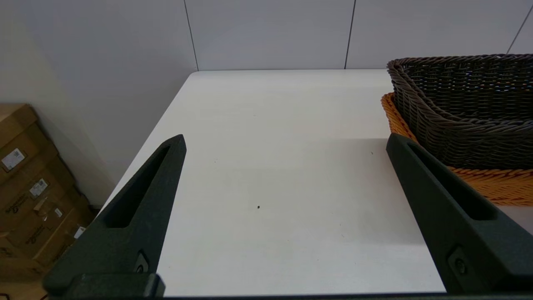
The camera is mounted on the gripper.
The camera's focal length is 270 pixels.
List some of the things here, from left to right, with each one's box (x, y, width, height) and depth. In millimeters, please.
brown cardboard box: [0, 156, 74, 76], 987 mm
brown cardboard box: [0, 123, 48, 61], 843 mm
brown cardboard box: [0, 258, 48, 24], 914 mm
brown cardboard box: [0, 187, 79, 71], 937 mm
brown cardboard box: [0, 103, 37, 44], 825 mm
brown cardboard box: [0, 142, 57, 66], 827 mm
brown cardboard box: [34, 208, 55, 59], 1110 mm
orange wicker basket: [381, 93, 152, 113], 304 mm
dark brown wicker basket: [387, 54, 146, 115], 433 mm

